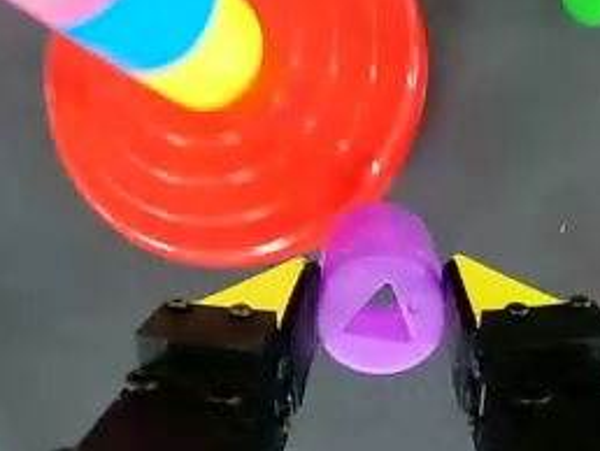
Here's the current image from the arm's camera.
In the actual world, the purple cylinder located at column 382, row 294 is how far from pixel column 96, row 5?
around 9.3cm
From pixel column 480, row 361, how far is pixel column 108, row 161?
around 16.3cm
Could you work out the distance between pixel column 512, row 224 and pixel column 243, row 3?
around 13.5cm
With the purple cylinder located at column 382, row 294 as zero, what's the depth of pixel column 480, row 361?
around -3.5cm
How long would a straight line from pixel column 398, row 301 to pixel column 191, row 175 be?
around 9.8cm
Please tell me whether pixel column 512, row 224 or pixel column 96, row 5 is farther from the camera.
pixel column 512, row 224
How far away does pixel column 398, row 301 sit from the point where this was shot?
around 11.8cm
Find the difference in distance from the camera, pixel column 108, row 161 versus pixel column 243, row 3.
around 3.5cm
